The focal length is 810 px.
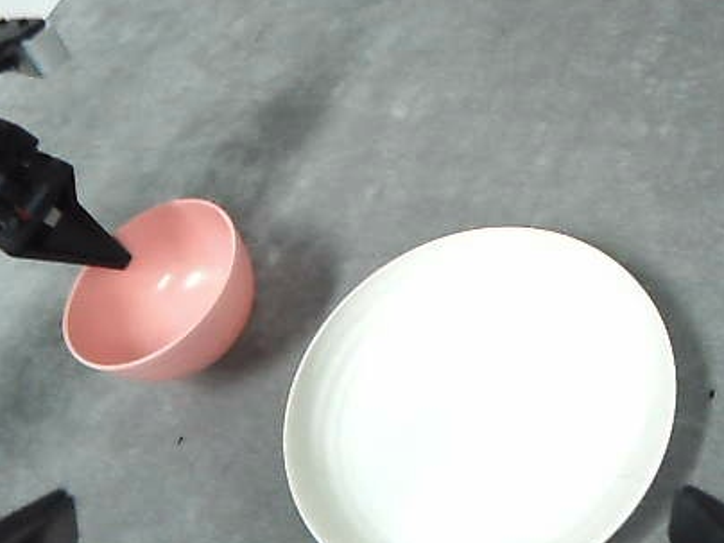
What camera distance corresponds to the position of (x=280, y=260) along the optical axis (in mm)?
546

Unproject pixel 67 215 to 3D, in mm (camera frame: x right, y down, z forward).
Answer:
(-173, -32, 481)

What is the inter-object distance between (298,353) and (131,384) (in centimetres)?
12.7

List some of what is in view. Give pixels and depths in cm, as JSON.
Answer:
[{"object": "bowl", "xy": [162, 296], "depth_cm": 54.4}, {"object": "plate", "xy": [479, 407], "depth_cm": 41.0}]

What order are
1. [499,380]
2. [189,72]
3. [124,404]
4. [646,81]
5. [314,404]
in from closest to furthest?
[499,380], [314,404], [646,81], [124,404], [189,72]

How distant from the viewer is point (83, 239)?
1.627 feet

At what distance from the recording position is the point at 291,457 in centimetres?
41.7

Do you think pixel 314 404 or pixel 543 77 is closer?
pixel 314 404

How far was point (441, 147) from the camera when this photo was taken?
542 mm

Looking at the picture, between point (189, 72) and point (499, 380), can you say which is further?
point (189, 72)

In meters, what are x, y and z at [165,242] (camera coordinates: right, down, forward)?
(-0.130, -0.019, 0.541)

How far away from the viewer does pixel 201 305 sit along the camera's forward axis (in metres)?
0.540

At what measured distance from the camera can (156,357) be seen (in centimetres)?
44.8

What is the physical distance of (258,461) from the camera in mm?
457

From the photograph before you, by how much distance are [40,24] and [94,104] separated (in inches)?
12.92

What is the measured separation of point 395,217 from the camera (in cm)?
52.3

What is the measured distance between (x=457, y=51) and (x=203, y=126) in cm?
22.2

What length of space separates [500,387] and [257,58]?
41.0 cm
